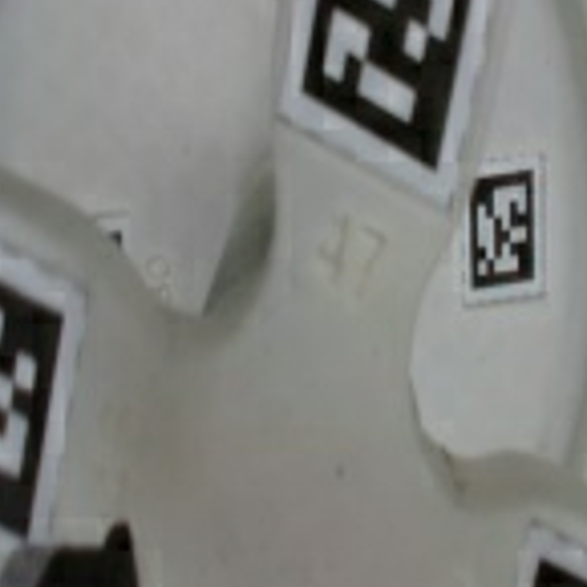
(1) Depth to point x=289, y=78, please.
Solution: Somewhere near 8.4 centimetres.
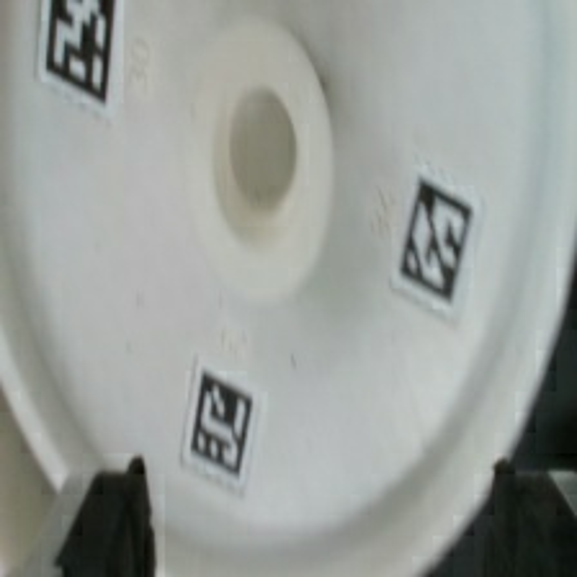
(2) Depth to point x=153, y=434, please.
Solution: Somewhere near 17.1 centimetres.
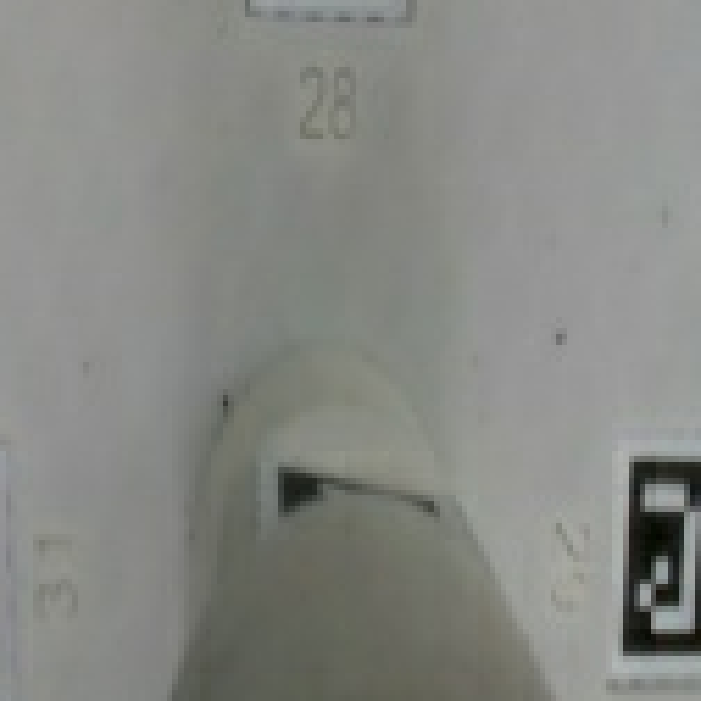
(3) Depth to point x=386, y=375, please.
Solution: Somewhere near 14.1 centimetres.
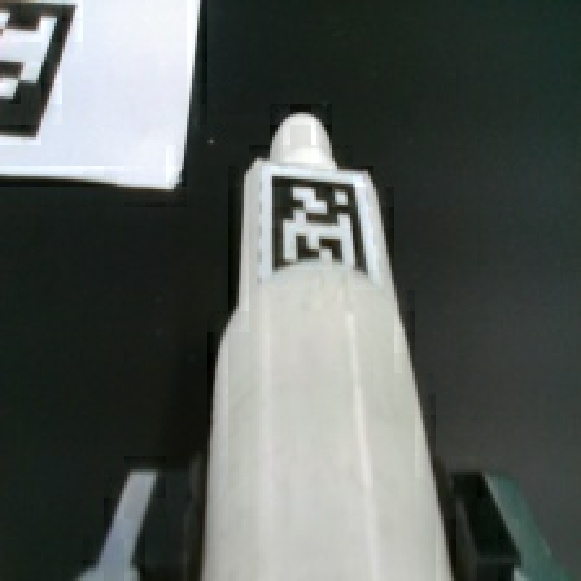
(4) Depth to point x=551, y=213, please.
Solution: Somewhere near 15.2 centimetres.
